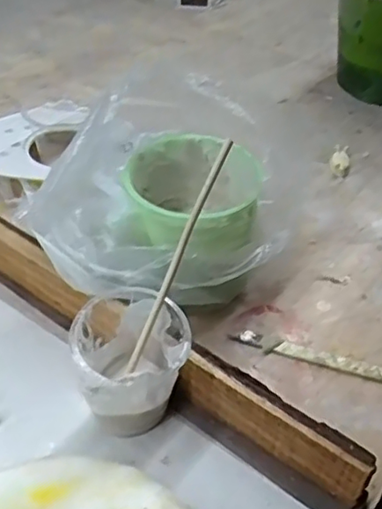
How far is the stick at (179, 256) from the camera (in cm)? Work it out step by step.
Opposite edges: (228, 139), (126, 375)
True size ~ 15.1 cm
Apparent size = sqrt((228 - 126)**2 + (375 - 139)**2) = 257 px
Focal length ~ 620 px
Distance from the camera = focal length * true size / apparent size = 620 * 15.1 / 257 = 36.4 cm
